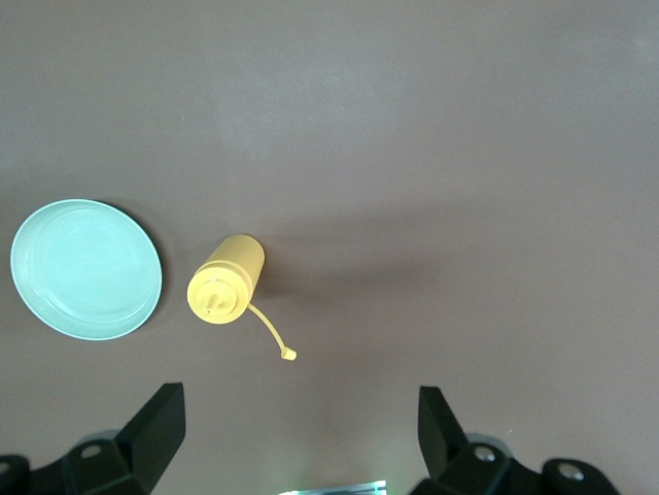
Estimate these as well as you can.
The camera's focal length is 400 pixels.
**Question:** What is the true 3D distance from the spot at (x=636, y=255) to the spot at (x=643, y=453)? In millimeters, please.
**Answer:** 356

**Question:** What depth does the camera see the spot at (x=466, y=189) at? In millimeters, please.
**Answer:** 550

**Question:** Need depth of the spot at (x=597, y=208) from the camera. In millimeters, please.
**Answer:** 564

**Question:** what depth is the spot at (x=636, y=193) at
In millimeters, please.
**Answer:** 560

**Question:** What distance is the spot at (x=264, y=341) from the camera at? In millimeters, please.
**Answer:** 596

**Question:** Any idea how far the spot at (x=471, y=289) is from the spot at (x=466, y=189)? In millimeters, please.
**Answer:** 148

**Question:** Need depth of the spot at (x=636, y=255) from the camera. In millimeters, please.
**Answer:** 583

